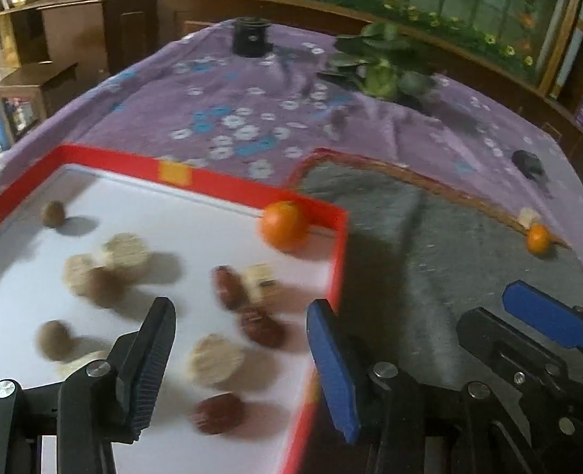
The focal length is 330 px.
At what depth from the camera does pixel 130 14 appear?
1078 mm

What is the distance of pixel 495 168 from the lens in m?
0.410

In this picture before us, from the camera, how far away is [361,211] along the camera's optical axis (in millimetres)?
281

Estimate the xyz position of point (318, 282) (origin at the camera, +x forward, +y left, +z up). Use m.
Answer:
(0.218, -0.018, -0.030)

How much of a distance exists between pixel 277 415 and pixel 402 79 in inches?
17.04

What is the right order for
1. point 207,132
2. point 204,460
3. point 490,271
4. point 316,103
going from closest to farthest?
point 204,460, point 490,271, point 207,132, point 316,103

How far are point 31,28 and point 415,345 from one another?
2.298 meters

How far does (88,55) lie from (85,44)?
0.185ft

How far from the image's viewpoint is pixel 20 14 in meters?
1.073

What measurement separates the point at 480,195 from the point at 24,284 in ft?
1.459

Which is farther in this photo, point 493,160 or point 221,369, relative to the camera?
point 493,160

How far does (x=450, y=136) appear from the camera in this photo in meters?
0.425

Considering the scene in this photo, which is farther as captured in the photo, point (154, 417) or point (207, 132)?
point (207, 132)

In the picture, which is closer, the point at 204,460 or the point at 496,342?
the point at 496,342

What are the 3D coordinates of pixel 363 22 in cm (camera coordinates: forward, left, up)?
(108.2, -31.6, 82.7)

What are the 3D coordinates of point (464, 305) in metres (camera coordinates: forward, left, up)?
(0.239, -0.142, -0.055)

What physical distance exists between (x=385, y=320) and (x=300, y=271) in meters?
0.067

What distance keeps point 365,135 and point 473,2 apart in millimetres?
1264

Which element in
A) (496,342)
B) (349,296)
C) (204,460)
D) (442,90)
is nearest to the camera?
(496,342)

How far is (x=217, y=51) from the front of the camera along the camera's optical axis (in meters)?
0.490

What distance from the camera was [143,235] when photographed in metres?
0.217

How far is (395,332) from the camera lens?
21.0 centimetres

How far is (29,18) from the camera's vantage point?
1148 millimetres
